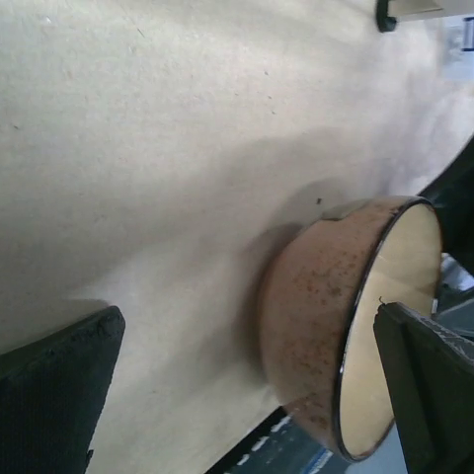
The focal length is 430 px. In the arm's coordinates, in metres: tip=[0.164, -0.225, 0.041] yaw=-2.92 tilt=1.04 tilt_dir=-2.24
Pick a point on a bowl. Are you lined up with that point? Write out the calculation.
Bowl: at (311, 316)
Where the gripper would land, going straight down: (176, 287)
Error right in the image ≈ 0.027 m
Error up in the image ≈ -0.010 m
Image right, in the arm's axes = (cos(yaw), sin(yaw)) = (cos(-2.92), sin(-2.92)) = (-0.976, -0.220)
Image up, in the arm's axes = (-sin(yaw), cos(yaw)) = (0.220, -0.976)
Move = error right × image right + error up × image up = 0.027 × (-0.976, -0.220) + (-0.010) × (0.220, -0.976) = (-0.029, 0.004) m
New position = tip + move = (0.164, -0.225) + (-0.029, 0.004) = (0.135, -0.221) m
Length of the move = √((-0.029)² + 0.004²) = 0.029 m
Lined up (within 0.02 m)? 0.029 ≥ 0.02, so no
